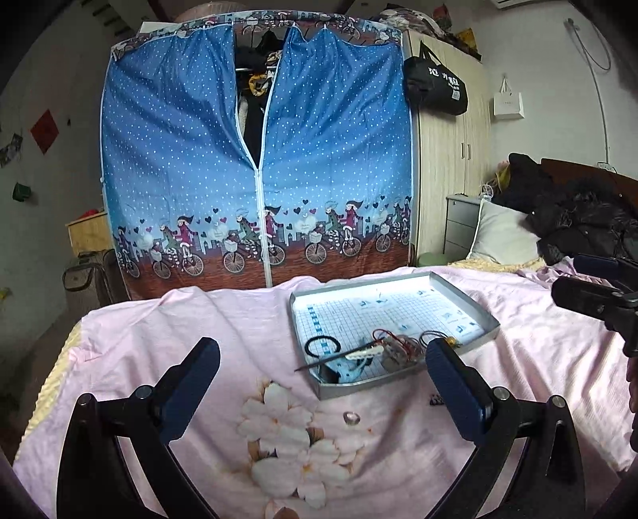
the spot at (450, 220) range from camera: 50.7 inches
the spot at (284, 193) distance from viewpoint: 38.5 inches
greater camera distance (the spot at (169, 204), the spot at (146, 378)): the spot at (169, 204)
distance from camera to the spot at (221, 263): 40.4 inches
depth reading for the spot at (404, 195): 46.2 inches
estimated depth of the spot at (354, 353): 13.2 inches
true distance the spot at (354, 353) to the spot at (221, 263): 33.8 inches
